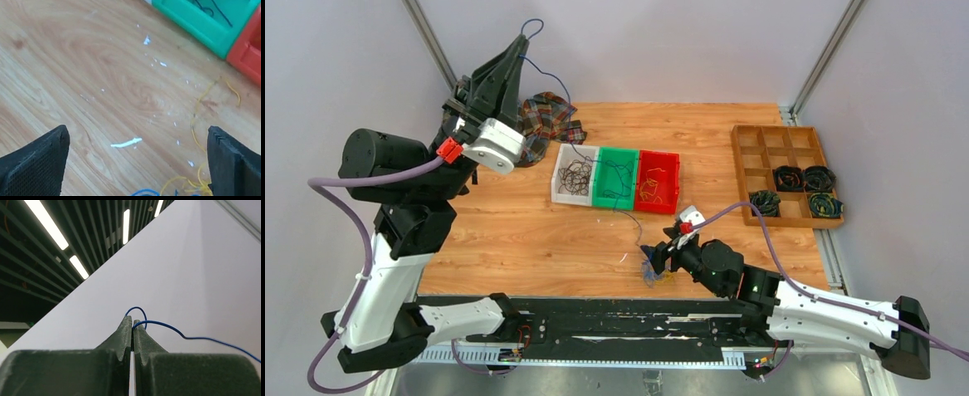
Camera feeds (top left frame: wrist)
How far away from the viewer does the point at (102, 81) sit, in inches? Around 14.8 in.
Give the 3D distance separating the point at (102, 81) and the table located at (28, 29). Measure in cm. About 14.2 cm apart.
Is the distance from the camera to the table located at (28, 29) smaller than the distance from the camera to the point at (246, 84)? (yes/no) no
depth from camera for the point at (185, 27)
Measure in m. The depth is 0.358 m.
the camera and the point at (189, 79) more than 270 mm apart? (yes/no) yes
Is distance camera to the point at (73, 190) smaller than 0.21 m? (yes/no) no
